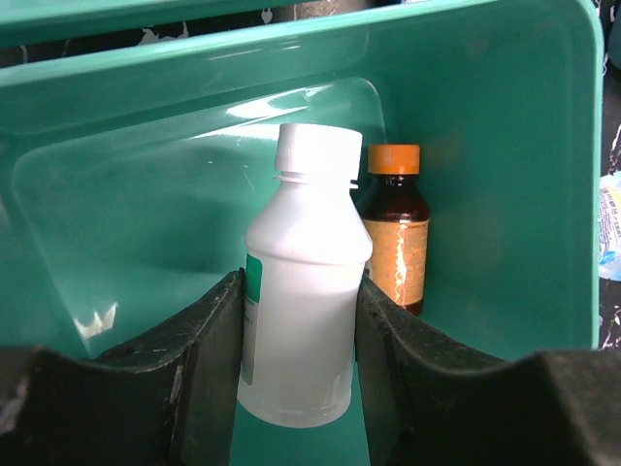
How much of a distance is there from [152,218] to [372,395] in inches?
5.71

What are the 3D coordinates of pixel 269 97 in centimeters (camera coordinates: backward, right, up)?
(-20.6, -1.9, 7.5)

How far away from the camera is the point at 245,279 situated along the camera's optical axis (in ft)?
0.435

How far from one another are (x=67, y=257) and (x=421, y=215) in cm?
18.4

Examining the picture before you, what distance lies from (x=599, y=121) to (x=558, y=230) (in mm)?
44

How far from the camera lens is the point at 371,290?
12.3cm

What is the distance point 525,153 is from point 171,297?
0.609ft

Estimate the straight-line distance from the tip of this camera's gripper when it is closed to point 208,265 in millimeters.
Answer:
82

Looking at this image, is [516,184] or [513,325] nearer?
[516,184]

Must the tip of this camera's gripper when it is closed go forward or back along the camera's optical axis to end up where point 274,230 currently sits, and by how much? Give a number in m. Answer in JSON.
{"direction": "back", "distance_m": 0.031}

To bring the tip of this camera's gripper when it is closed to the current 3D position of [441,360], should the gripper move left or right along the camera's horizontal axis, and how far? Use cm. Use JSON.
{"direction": "right", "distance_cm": 2.7}

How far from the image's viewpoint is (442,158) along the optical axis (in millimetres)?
198

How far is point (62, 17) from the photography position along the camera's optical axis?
82 mm

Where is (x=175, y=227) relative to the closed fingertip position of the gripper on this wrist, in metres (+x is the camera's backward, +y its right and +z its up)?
(-0.054, -0.067, 0.023)

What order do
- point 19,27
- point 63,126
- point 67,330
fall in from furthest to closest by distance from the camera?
point 67,330, point 63,126, point 19,27

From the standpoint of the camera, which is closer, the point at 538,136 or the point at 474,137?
the point at 538,136

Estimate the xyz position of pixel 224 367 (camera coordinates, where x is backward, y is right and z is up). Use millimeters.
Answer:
(-108, -22, -37)

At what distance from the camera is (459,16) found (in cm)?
12.3

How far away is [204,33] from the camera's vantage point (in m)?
0.191

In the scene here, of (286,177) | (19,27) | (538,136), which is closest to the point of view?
(19,27)

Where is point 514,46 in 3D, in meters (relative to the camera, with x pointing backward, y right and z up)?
(-0.139, 0.078, 0.070)

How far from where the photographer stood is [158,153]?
0.192 m

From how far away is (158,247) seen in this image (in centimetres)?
20.2

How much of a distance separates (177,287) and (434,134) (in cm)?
16.1

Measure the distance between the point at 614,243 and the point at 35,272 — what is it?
0.389 metres

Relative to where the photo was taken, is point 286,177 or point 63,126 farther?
point 63,126

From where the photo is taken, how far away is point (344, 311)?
12.3 cm
